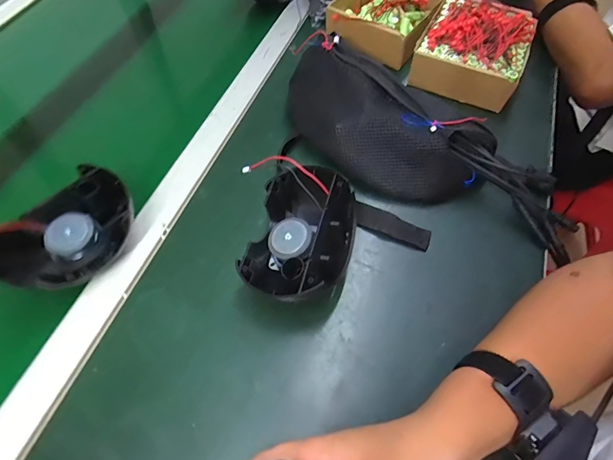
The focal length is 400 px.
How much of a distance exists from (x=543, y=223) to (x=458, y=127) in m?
0.14

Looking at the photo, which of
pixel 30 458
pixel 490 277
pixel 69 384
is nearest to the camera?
pixel 30 458

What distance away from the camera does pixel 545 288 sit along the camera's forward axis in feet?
1.16

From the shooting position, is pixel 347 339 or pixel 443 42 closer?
pixel 347 339

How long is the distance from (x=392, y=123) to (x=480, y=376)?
276mm

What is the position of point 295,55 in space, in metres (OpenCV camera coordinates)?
(-0.015, -0.250, 0.569)

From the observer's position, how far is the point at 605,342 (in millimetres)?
332

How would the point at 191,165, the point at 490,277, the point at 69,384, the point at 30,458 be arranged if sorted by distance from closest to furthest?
1. the point at 30,458
2. the point at 69,384
3. the point at 490,277
4. the point at 191,165

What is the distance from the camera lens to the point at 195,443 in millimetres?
338

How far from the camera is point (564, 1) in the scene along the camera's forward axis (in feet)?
1.77

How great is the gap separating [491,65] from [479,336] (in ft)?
1.11

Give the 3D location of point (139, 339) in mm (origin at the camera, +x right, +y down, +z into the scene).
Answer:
(-159, 104, 387)

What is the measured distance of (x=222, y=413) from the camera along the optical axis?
350mm

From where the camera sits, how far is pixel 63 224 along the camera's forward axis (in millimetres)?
394

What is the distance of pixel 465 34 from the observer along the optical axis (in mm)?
510

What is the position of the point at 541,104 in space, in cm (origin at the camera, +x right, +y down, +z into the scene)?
(32.3, -17.3, 53.7)

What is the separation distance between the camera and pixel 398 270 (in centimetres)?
42.7

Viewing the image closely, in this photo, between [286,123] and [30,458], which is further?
[286,123]

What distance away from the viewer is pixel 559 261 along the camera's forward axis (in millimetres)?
427

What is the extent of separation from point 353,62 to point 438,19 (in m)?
0.17

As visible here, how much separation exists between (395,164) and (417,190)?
4.0 cm

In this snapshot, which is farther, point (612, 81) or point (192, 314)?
point (612, 81)

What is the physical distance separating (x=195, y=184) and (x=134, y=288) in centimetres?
14.4
